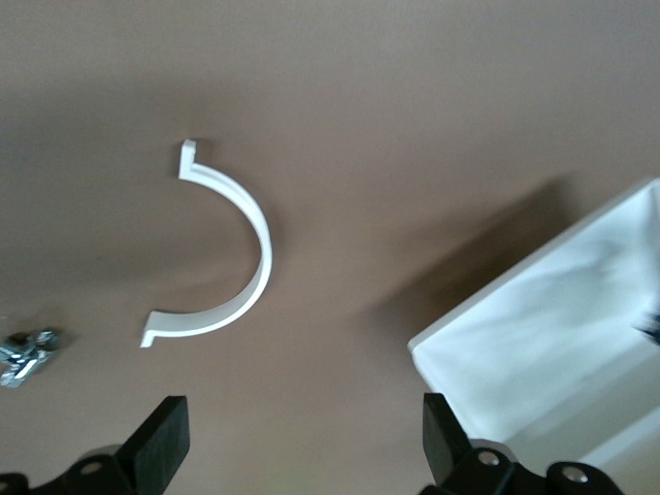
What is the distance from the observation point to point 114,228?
33.3 cm

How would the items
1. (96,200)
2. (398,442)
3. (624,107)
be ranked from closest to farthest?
(96,200)
(624,107)
(398,442)

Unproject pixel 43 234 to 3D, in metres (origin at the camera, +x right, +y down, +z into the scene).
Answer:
(-0.236, -0.014, 0.322)

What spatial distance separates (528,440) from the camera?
0.444 meters

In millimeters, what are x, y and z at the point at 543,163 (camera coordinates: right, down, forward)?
(209, -88, 393)

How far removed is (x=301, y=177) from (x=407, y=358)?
0.853 ft

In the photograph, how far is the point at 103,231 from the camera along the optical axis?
13.05 inches

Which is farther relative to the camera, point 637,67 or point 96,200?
point 637,67

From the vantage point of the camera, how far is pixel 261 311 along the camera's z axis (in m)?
0.403

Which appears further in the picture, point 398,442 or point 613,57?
point 398,442

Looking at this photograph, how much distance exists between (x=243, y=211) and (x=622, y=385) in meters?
0.439

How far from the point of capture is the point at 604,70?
1.187 feet

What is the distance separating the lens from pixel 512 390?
42.6 centimetres

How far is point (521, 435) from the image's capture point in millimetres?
441

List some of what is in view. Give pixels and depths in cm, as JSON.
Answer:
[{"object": "drawer", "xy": [536, 330], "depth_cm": 39.4}, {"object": "white curved clip", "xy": [265, 256], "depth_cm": 35.3}]

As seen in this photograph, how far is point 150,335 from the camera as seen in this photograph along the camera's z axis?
36.6 centimetres

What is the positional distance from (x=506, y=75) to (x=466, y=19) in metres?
0.062

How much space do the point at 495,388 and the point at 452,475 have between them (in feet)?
1.191
